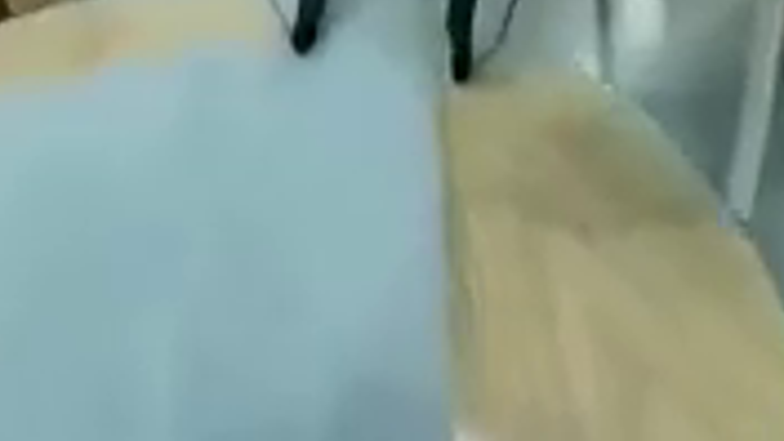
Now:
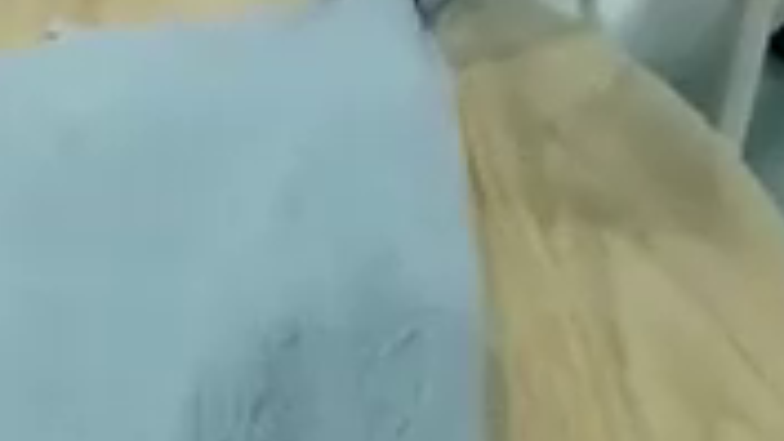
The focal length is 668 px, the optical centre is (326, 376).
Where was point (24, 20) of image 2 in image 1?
[32, 65]
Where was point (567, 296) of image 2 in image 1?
[536, 312]
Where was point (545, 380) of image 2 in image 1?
[511, 391]
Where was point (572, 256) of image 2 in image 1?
[542, 275]
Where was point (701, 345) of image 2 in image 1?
[666, 354]
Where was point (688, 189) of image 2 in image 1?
[659, 208]
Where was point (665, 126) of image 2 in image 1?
[640, 150]
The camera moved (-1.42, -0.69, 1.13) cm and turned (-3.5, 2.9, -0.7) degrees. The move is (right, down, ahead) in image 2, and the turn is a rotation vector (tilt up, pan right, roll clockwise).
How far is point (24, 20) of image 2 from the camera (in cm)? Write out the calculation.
Same point in image 1: (32, 65)
Lens distortion: too large to triangulate
Depth ≈ 30.0 cm
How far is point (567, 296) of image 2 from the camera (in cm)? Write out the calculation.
Same point in image 1: (536, 312)
Lens distortion: too large to triangulate
Depth ≈ 16.8 cm
